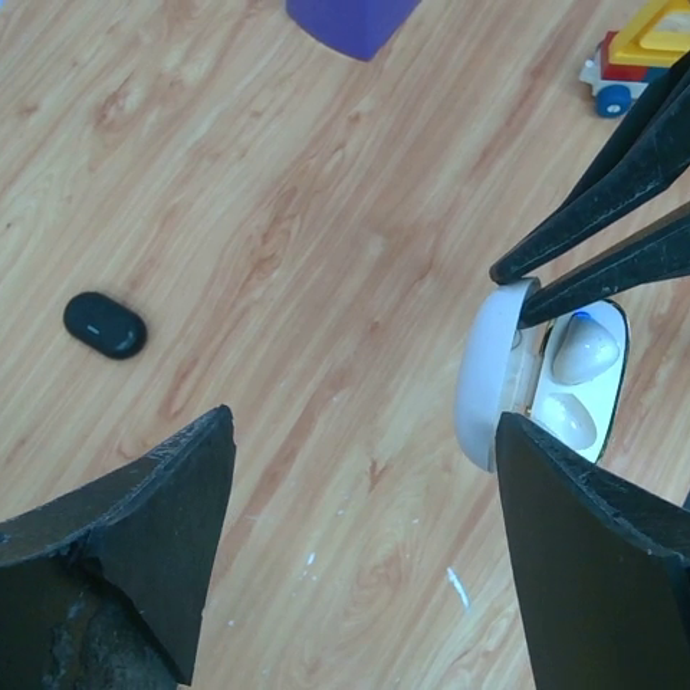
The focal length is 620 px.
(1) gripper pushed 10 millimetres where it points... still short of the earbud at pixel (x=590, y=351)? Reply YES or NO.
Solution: YES
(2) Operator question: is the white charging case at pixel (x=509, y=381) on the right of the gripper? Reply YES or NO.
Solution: YES
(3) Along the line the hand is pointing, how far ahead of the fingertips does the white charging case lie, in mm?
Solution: 15
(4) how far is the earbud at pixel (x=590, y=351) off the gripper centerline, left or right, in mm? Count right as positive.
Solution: +59
